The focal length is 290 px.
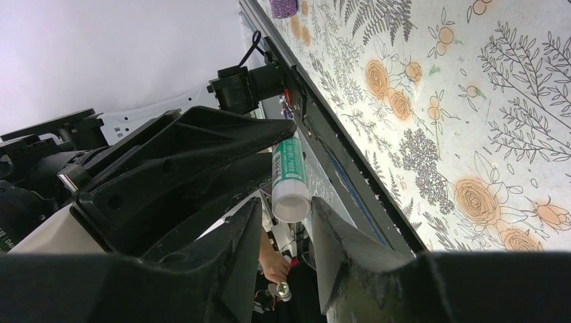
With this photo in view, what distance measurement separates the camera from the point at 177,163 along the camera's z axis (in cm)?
16.4

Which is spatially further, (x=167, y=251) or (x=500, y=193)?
(x=500, y=193)

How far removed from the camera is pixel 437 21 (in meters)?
0.204

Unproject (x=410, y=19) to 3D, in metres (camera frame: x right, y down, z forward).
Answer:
(0.096, -0.114, 0.226)

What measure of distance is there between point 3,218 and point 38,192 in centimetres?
4.3

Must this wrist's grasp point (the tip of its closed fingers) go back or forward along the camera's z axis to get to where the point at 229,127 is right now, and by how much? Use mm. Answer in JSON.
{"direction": "forward", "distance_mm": 51}

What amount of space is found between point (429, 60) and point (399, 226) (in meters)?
0.211

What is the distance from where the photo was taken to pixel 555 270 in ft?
0.103

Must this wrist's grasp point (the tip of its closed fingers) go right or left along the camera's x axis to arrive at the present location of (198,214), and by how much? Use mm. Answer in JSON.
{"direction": "left", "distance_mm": 55}

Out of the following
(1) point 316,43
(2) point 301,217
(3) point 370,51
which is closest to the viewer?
(2) point 301,217

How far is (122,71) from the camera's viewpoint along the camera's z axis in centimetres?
76.0

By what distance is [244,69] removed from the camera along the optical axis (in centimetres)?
53.5

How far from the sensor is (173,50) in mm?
773

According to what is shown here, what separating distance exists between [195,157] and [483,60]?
0.188 meters

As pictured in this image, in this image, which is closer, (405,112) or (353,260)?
(353,260)

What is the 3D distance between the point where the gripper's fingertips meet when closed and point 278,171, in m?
0.020

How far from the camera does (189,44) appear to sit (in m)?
0.778

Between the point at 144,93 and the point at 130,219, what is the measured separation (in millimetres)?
784

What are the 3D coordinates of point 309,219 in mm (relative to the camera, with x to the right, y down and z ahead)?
(61, 158, 848)

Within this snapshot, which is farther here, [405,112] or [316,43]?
[316,43]

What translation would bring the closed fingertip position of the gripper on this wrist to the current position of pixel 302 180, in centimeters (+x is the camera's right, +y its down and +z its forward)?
(0.8, -1.0, 0.5)

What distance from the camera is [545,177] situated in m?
0.171

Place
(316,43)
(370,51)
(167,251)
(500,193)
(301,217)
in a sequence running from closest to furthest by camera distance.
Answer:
(301,217)
(167,251)
(500,193)
(370,51)
(316,43)

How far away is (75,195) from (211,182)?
0.075m

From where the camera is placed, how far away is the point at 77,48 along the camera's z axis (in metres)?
0.673

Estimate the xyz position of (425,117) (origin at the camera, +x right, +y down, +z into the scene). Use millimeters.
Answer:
(118, -41, 250)

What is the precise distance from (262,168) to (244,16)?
0.675 metres
